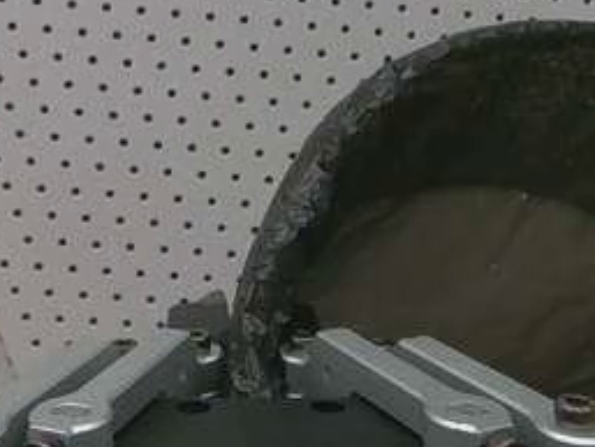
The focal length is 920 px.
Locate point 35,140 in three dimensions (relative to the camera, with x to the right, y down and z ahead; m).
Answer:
(-0.140, -0.044, 0.476)

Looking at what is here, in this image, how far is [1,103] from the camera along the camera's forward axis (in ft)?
1.538

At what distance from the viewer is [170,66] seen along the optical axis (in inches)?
18.96

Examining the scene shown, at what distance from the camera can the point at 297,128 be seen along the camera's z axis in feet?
1.652

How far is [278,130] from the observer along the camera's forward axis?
50.6 cm

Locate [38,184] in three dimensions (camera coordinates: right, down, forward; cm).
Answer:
(-13.9, -2.1, 48.1)

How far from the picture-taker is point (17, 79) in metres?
0.468

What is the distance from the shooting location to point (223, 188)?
0.502m

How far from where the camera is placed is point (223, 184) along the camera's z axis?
0.502 metres

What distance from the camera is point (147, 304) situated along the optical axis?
1.671ft

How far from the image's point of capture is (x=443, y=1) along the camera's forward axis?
0.505 m
